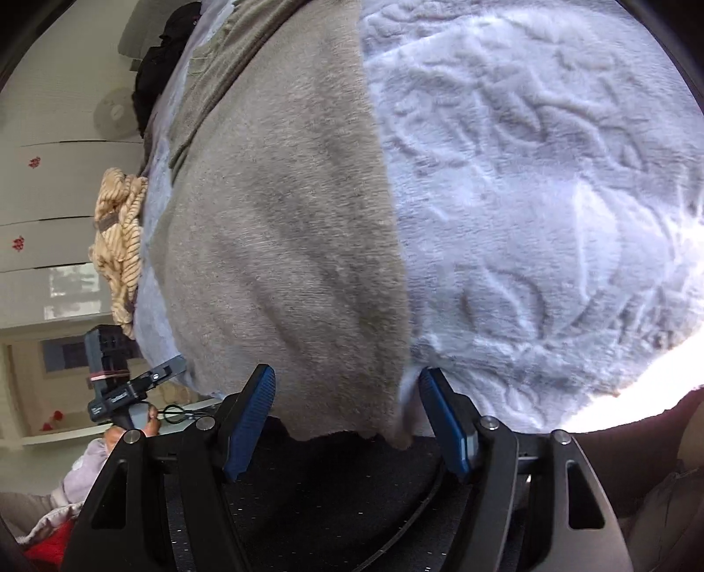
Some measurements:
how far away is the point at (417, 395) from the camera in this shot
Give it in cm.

11.1 cm.

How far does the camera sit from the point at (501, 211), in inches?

The point at (501, 211) sits about 2.7 in away.

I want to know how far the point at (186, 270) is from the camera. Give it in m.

Maybe 0.192 m.

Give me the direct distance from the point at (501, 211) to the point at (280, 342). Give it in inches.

Roughly 4.6 in.

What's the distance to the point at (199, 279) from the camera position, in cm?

It's roughly 17.8 cm from the lens.

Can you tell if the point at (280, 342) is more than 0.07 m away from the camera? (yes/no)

yes

